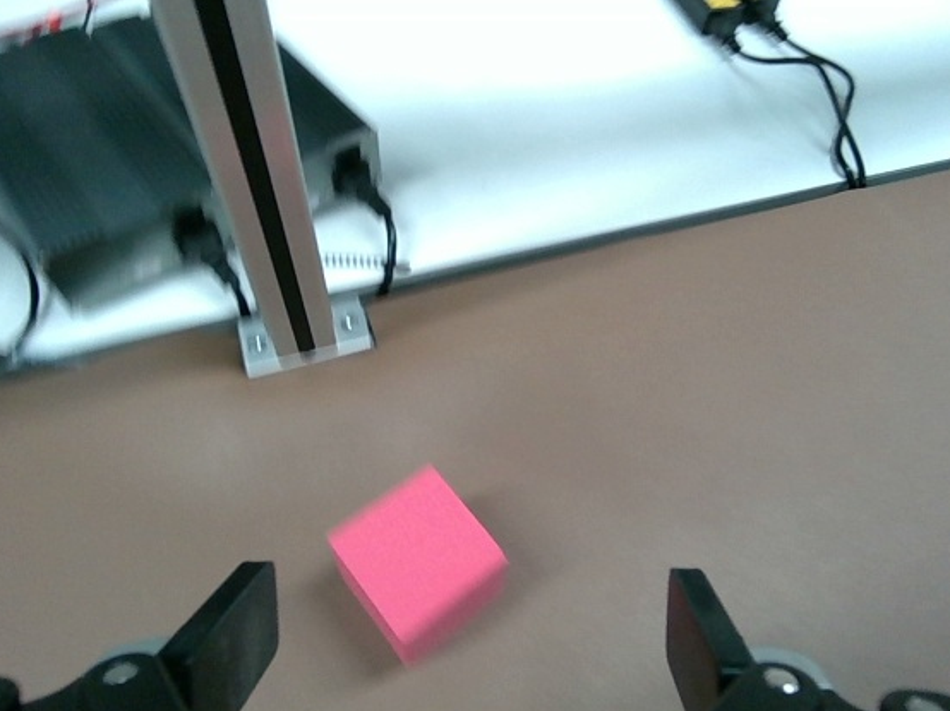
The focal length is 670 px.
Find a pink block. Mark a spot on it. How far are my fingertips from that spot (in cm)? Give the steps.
Where the fingertips would meet: at (472, 601), depth: about 16.4 cm
Pink block: at (419, 561), depth: about 30.5 cm
Forward = object depth - fingertip depth = 30.5 - 16.4 = 14.1 cm
Right of the fingertips: about -3.3 cm
Down from the fingertips: about 3.5 cm
Total distance = sqrt(forward^2 + right^2 + down^2) = sqrt(14.1^2 + (-3.3)^2 + 3.5^2) = 14.9 cm
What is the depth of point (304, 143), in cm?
47.2
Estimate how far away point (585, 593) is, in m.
0.361
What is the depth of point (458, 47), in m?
0.657
